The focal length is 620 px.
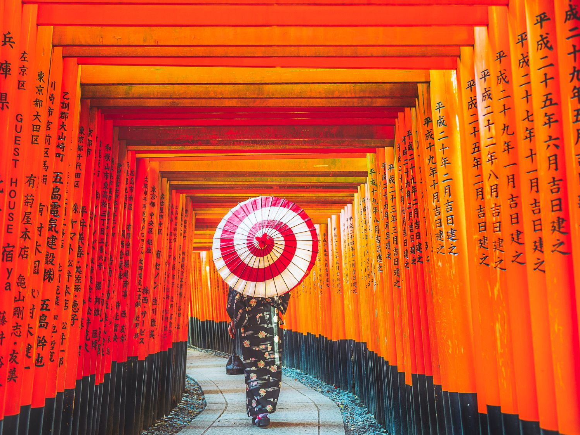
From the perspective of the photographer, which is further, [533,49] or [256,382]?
[256,382]

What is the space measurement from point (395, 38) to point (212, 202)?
8.00 m

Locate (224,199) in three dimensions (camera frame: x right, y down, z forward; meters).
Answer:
(-1.30, -0.36, 12.28)

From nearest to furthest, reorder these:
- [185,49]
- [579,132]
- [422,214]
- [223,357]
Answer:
[579,132]
[185,49]
[422,214]
[223,357]

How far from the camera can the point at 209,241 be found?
740 inches

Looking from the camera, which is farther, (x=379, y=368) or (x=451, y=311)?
(x=379, y=368)

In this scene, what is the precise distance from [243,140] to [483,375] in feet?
13.3

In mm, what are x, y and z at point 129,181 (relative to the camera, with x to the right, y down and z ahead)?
(-1990, -448, 7671)

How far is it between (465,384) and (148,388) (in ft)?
16.4

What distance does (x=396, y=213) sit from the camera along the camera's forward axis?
6928 mm

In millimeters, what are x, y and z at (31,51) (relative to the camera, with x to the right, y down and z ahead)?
(-1775, -1139, 4202)

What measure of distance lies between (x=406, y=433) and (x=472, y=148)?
3.58 metres

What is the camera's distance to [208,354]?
2129 centimetres

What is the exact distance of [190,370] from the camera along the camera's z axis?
53.6 ft

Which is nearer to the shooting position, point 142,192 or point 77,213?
point 77,213

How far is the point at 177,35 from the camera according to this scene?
15.9 feet

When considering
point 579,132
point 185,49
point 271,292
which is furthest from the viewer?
point 271,292

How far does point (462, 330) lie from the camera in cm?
495

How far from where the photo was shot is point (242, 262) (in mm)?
7889

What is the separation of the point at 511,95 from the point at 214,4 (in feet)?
6.69

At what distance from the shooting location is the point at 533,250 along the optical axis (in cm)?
356

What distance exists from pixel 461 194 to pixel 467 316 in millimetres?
953

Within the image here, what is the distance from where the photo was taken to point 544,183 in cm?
336
